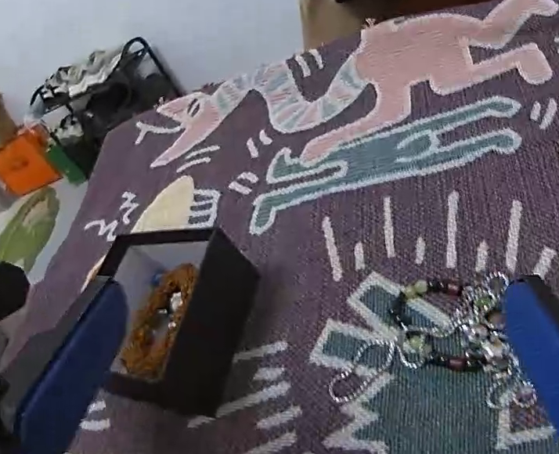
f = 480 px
1. Can you tell me whether pixel (250,149) or pixel (171,82) is closer to the camera? Tell me briefly.
Pixel (250,149), it seems.
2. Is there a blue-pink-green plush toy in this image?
No.
3. Point to any loose jewelry, then give the depth in mm.
(452,324), 264 millimeters
4. Looking at this photo, what's the depth of pixel (272,291)? Roughly is fine. Tell me briefly.
Its depth is about 345 millimeters.
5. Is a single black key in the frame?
No.
